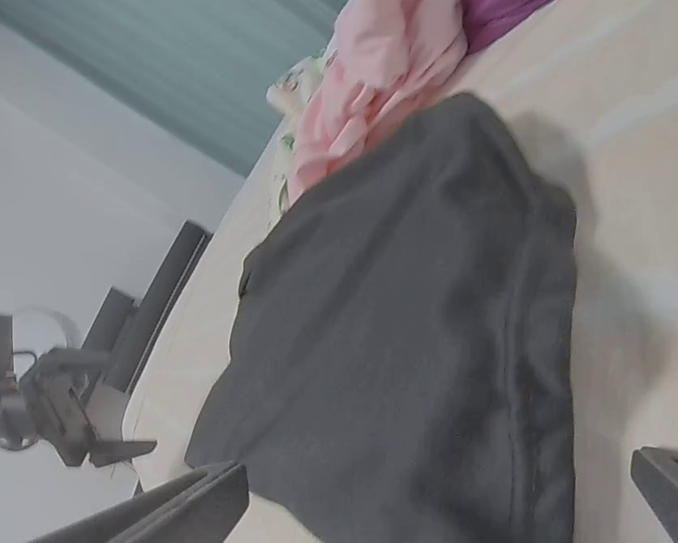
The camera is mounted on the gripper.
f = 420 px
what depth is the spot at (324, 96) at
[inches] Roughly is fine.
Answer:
Looks like 13 in.
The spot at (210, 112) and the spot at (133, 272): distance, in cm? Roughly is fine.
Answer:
Around 114 cm, point to point.
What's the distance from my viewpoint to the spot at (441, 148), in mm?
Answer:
Roughly 148 mm from the viewpoint.
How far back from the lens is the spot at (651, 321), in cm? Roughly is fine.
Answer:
I'd say 9 cm.
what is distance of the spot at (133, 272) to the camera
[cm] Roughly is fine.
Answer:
Roughly 273 cm.
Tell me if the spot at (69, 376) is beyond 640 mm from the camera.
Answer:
No.
